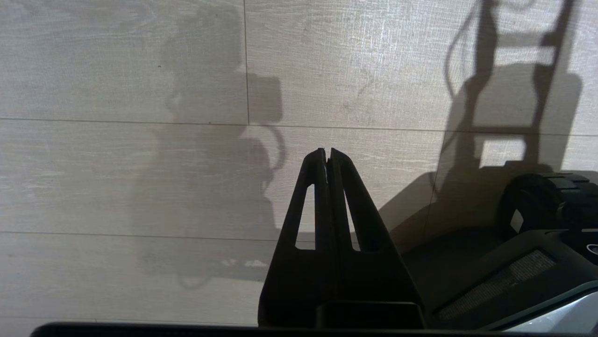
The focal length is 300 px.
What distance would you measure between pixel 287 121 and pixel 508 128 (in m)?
0.316

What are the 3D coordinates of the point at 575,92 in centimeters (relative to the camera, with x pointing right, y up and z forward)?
(37.4, 10.5, 41.1)

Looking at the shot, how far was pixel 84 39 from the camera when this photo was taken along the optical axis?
0.394 metres

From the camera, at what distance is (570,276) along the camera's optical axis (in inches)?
9.69

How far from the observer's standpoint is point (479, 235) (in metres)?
0.484

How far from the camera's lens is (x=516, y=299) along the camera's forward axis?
26.3 cm

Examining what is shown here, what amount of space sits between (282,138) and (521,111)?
1.106 feet

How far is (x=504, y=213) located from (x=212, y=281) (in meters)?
0.503

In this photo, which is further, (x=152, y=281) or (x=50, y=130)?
(x=152, y=281)

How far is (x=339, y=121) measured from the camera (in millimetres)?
431

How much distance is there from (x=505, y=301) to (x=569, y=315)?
1.66 inches

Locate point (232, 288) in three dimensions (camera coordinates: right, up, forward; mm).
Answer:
(-126, -217, 556)

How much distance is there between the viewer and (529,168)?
0.456 metres

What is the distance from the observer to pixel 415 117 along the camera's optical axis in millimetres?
428

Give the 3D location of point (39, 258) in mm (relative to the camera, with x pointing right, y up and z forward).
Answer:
(-470, -158, 538)

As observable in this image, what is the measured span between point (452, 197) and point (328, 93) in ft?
0.844

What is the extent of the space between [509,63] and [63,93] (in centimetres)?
61.0

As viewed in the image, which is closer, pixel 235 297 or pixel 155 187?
pixel 155 187

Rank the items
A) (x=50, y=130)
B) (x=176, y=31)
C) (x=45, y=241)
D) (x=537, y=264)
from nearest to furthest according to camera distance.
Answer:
(x=537, y=264)
(x=176, y=31)
(x=50, y=130)
(x=45, y=241)

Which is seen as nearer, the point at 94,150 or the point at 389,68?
the point at 389,68

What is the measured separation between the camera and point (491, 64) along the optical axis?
39.9 centimetres

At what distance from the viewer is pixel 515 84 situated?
408mm

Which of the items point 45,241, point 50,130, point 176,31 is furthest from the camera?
point 45,241
